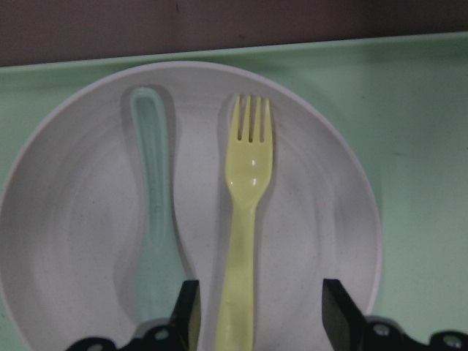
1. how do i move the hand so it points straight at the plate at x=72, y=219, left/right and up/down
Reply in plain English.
The planar move that aligns the end effector with the plate at x=72, y=219 is 105mm to the left and 30mm up.
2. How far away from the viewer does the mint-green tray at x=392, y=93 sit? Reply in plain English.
The range from the camera to the mint-green tray at x=392, y=93 is 191mm.
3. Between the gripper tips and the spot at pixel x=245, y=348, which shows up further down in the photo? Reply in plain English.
The spot at pixel x=245, y=348 is further down in the photo.
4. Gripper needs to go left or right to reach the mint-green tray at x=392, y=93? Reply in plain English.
Relative to the gripper, the mint-green tray at x=392, y=93 is on the right.
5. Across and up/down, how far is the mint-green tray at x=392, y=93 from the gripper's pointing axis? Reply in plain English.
The sideways and vertical offset from the gripper's axis to the mint-green tray at x=392, y=93 is 76mm to the right and 101mm up.
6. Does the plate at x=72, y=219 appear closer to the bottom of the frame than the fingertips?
No.
